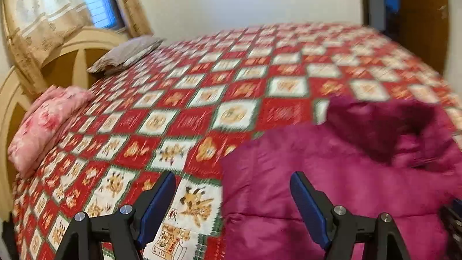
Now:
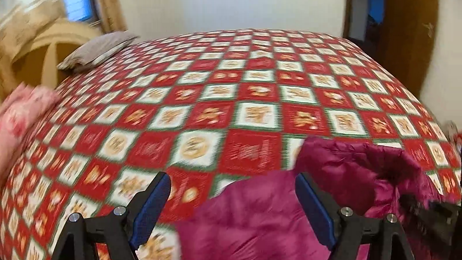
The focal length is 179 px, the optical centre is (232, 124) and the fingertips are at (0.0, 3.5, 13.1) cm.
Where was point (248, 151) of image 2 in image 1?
[282, 113]
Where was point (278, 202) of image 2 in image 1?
[313, 144]
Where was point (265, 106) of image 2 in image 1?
[294, 80]
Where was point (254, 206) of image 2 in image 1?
[291, 148]
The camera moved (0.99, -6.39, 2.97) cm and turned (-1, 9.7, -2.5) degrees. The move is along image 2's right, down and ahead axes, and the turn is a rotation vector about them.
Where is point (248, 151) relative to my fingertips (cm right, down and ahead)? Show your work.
Same point in image 1: (282, 113)
Lens distortion: small
With the camera's turn undone = (282, 113) rotated by (1, -9.7, 2.5) degrees = (251, 112)
Parallax in y = 112 - 151 = -39 px
Pixels from centre = 112 - 124 = -12 px
Depth = (focal length * move down - pixels from centre * move ahead) / parallax = (179 * (-6.39) - (-12) * 2.97) / (-39) = (-1143.81 - (-35.64)) / (-39) = -1108.17 / (-39) = 28.4 cm
Right of the camera = (x - centre x) * depth / focal length = (248 - 232) * 28.4 / 179 = 2.5 cm
Down from the camera = (y - centre y) * depth / focal length = (151 - 124) * 28.4 / 179 = 4.3 cm
From the fingertips = (right, down, depth) - fingertips = (2.5, 4.3, 28.4) - (0.0, 3.5, 13.1) = (2.5, 0.8, 15.3) cm
Would closing now pinch that exact spot? no
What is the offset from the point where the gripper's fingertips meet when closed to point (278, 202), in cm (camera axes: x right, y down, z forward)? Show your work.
Same point in image 1: (313, 144)
Lens distortion: too large to triangulate
Depth: about 18.0 cm
Right of the camera: about 5.2 cm
Down from the camera: about 8.6 cm
From the fingertips = (right, down, depth) - fingertips = (5.2, 8.6, 18.0) - (0.0, 3.5, 13.1) = (5.2, 5.1, 4.9) cm
Would closing now pinch that exact spot? no
